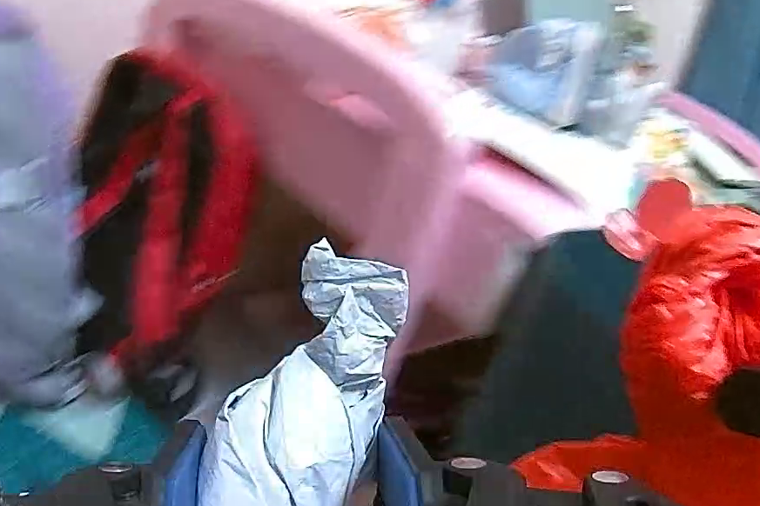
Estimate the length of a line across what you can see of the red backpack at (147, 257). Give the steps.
Actual span ~ 32.3 cm
Endpoints: (124, 372), (188, 64)
Span in the image = sqrt((188 - 124)**2 + (372 - 64)**2) = 315 px
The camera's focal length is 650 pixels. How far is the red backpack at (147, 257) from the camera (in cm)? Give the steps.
Depth = focal length * actual span / span in the image = 650 * 32.3 / 315 = 66.7 cm
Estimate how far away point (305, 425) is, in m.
0.13
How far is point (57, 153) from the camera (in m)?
0.65
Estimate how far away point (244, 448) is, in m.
0.13
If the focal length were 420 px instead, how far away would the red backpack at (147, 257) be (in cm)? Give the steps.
Depth = focal length * actual span / span in the image = 420 * 32.3 / 315 = 43.1 cm
